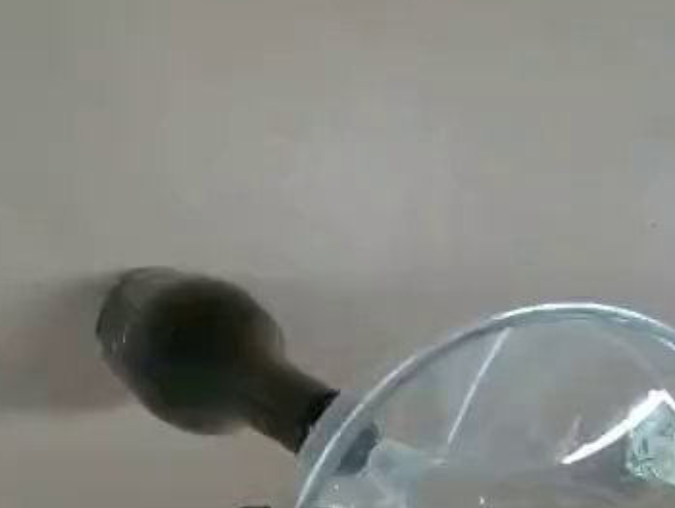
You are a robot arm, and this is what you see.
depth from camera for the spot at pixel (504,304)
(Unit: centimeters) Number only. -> 64.4
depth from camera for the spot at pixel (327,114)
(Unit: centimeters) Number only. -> 56.9
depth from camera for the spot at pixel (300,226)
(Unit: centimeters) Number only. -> 56.2
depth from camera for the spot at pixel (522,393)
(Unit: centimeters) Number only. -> 17.5
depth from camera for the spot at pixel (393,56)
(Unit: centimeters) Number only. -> 59.2
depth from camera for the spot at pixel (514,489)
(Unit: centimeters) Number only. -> 17.7
